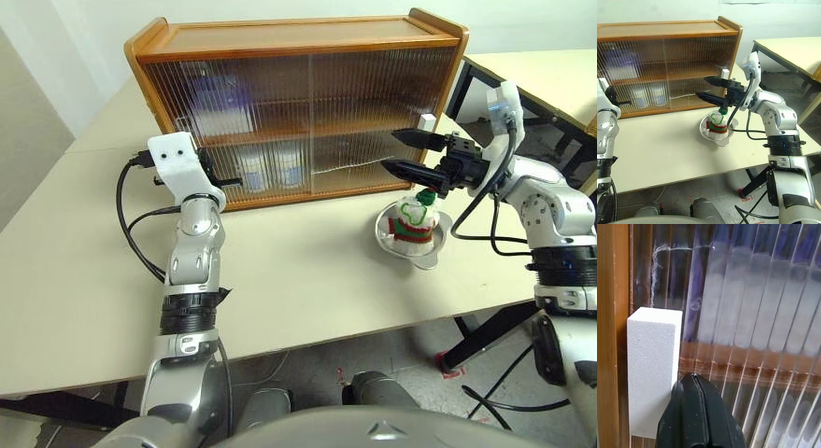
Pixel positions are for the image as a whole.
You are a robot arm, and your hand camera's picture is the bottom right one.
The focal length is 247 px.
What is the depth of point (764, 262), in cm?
9.2
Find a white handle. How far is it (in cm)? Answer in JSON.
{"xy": [654, 371], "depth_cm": 9.2}
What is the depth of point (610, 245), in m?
0.079
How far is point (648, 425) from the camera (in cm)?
10.2
